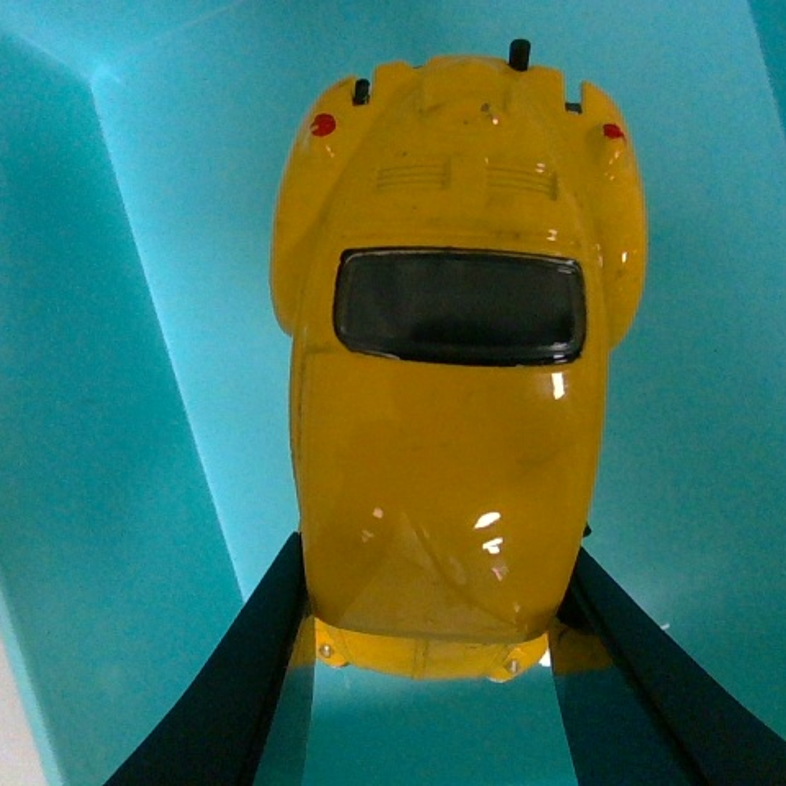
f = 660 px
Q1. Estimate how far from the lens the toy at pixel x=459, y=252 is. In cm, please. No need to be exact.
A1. 7 centimetres

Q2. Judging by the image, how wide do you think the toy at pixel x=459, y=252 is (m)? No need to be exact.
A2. 0.03 metres

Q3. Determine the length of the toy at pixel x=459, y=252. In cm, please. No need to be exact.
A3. 8 centimetres

